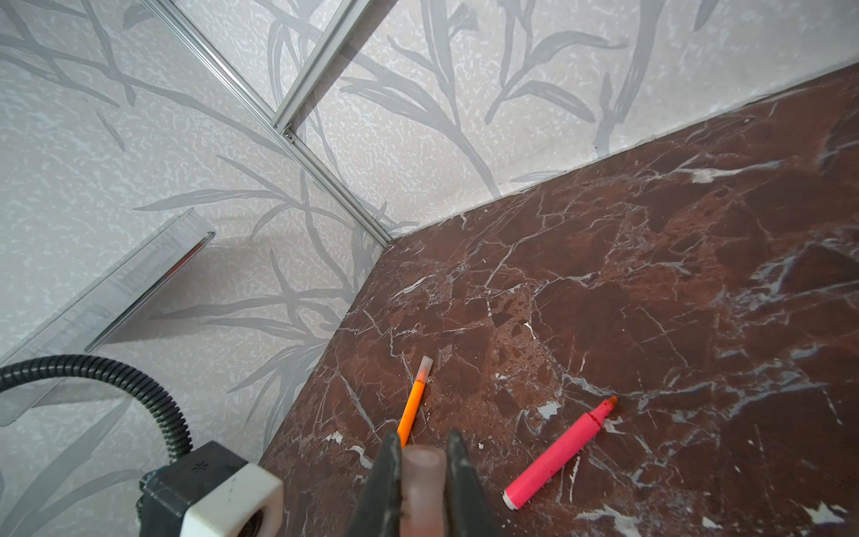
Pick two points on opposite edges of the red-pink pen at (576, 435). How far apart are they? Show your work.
True span ~ 12.3 cm
Edge pixels: (506, 504), (616, 397)
Span in pixels = sqrt((616 - 506)**2 + (504 - 397)**2) = 153 px
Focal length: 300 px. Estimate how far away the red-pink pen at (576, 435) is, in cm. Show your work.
Distance = focal length * true span / span in pixels = 300 * 12.3 / 153 = 24.1 cm
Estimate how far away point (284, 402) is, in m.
0.698
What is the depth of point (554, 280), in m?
0.381
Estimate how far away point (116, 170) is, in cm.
56.3
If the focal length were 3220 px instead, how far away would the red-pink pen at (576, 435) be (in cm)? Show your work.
Distance = focal length * true span / span in pixels = 3220 * 12.3 / 153 = 258.9 cm
